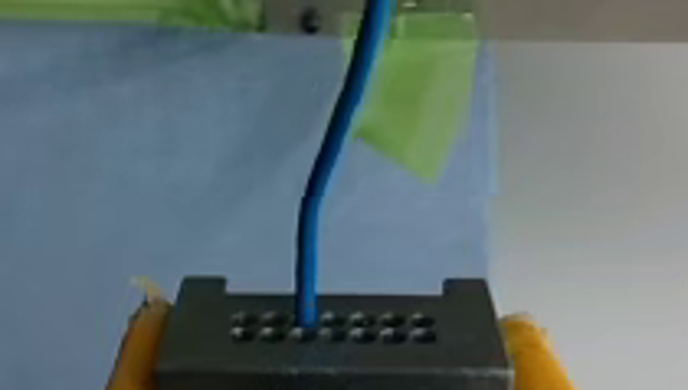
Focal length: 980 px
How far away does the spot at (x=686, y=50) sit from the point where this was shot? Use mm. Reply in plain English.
The z-distance from the camera to the spot at (x=686, y=50) is 1018 mm.

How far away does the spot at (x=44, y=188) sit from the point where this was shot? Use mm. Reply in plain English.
The z-distance from the camera to the spot at (x=44, y=188) is 700 mm.

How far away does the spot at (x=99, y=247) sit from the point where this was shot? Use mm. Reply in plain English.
The z-distance from the camera to the spot at (x=99, y=247) is 731 mm.

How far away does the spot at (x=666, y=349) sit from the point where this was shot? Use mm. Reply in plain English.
The z-distance from the camera to the spot at (x=666, y=349) is 888 mm.

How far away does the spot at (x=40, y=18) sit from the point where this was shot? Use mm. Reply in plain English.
The z-distance from the camera to the spot at (x=40, y=18) is 571 mm.

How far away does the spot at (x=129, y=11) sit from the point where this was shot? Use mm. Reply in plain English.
The z-distance from the camera to the spot at (x=129, y=11) is 553 mm.

